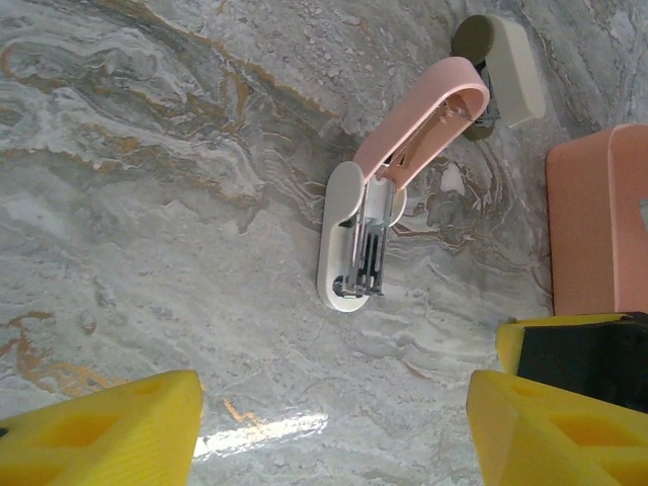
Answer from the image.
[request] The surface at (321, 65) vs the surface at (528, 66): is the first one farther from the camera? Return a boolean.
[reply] False
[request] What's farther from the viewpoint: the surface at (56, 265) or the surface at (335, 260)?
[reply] The surface at (335, 260)
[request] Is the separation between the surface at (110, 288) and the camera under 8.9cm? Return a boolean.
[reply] False
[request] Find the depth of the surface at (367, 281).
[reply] Around 17.2cm
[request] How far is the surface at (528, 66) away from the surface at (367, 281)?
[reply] Around 15.0cm
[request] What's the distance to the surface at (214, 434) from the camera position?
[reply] Around 15.7cm
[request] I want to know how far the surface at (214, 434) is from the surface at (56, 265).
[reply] Around 8.6cm
